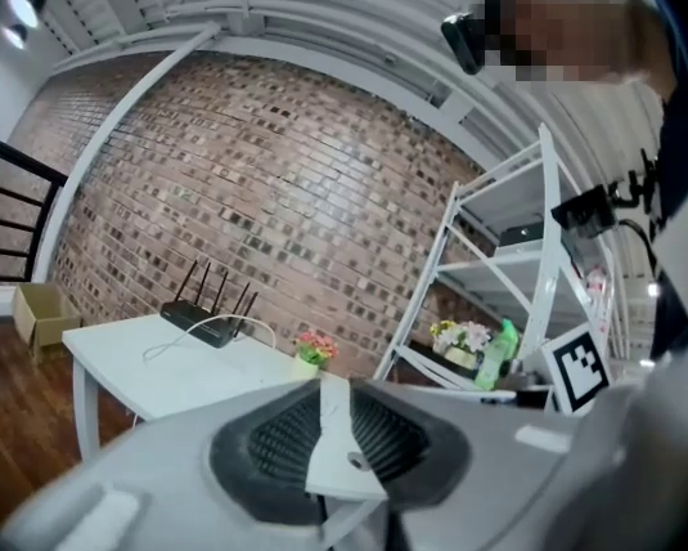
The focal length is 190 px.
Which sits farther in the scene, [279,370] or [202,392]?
[279,370]

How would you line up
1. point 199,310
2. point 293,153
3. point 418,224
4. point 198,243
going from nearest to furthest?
point 199,310 < point 198,243 < point 293,153 < point 418,224

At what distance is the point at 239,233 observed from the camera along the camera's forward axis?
30.10 inches

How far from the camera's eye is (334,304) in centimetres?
83.8

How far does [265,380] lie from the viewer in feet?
1.641

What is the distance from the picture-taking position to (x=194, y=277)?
708 millimetres

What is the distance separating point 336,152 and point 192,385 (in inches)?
41.94

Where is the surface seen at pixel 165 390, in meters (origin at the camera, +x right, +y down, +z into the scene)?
(-0.335, 0.218, 0.242)

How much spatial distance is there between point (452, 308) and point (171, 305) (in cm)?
125.0

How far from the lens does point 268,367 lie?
0.583 metres

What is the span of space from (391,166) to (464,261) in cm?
64.6

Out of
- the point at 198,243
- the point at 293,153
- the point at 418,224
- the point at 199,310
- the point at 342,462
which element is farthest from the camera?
the point at 418,224

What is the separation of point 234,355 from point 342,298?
0.493 m

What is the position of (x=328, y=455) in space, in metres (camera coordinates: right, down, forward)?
(-0.024, 0.380, 0.316)

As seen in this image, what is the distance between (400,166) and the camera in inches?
37.41

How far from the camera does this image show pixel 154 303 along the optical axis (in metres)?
0.651

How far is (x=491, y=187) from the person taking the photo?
71.6 centimetres

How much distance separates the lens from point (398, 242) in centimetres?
91.9

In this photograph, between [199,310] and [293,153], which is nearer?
[199,310]

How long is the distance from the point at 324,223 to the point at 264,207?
280 mm

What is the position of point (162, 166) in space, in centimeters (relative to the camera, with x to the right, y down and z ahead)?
(-91.4, -58.4, 68.0)

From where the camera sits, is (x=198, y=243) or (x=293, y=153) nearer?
(x=198, y=243)

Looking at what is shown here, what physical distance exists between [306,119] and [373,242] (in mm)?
745
